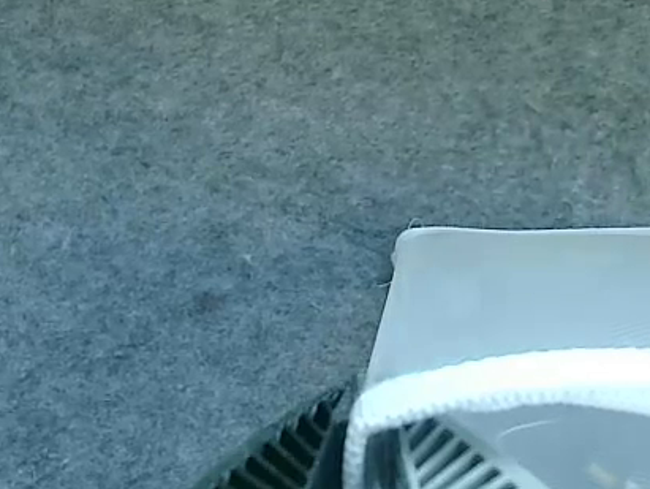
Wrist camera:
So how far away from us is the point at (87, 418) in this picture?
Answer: Approximately 295 mm.
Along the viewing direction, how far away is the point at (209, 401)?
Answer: Approximately 290 mm.
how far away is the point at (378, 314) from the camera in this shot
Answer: Approximately 300 mm.
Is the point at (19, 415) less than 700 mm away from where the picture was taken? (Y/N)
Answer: Y.
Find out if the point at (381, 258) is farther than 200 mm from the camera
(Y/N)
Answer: Y.
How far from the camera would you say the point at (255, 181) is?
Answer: Approximately 344 mm.
